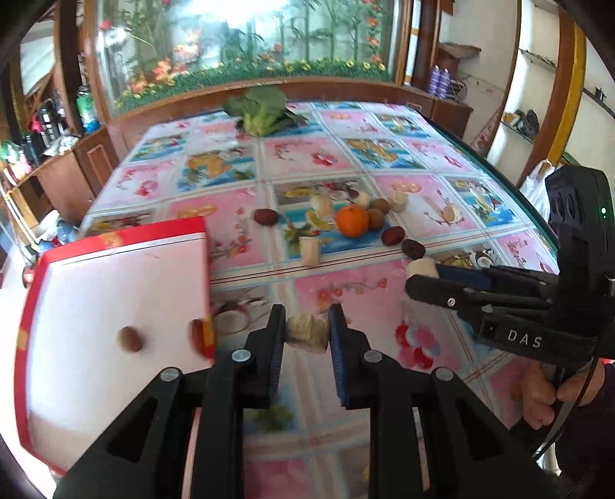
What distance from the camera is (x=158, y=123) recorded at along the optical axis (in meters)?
0.95

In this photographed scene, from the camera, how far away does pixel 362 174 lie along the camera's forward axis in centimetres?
32.3

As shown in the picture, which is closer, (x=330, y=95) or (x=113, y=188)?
(x=113, y=188)

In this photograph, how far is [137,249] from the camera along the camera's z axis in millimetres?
216

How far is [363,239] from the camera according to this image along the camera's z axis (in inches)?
9.56

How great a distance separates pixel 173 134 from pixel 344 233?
483 mm

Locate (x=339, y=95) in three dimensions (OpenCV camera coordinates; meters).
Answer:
(0.201, -0.903, 1.127)

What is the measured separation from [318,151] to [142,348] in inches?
14.45

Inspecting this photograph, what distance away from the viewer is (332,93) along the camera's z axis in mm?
1110

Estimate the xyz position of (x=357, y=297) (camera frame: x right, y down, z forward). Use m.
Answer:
(0.046, 0.038, 0.199)

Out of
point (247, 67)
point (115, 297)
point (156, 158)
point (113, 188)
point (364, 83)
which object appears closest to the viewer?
point (115, 297)

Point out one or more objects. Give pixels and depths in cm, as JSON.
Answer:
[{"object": "small round brown fruit", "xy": [130, 338], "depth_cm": 13.7}, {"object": "red box", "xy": [115, 291], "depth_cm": 17.9}, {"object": "bench", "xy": [346, 276], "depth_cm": 21.2}]

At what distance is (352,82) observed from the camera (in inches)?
42.17

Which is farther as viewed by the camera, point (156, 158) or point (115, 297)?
point (156, 158)

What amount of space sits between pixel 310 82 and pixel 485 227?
3.901 ft

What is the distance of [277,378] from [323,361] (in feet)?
0.30

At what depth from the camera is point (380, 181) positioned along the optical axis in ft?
1.04

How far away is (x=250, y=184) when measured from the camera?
30.2cm
